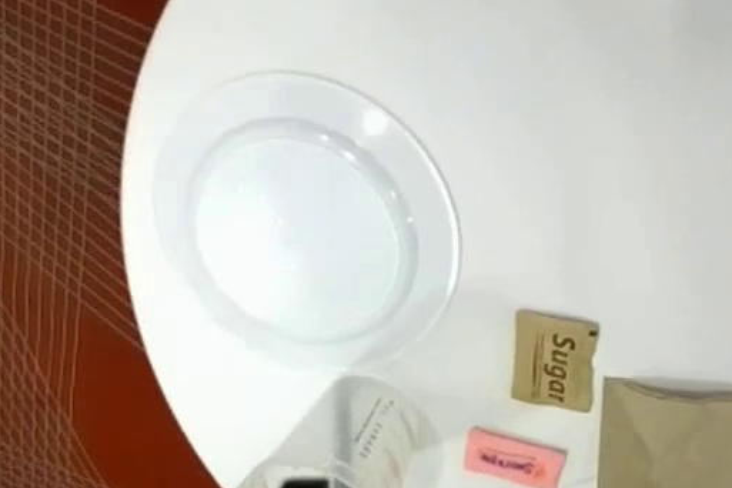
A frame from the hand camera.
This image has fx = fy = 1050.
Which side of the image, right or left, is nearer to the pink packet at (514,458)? right
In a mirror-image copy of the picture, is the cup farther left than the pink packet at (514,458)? no
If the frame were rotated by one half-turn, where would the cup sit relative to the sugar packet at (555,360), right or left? right
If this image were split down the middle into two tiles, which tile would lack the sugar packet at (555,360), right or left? left
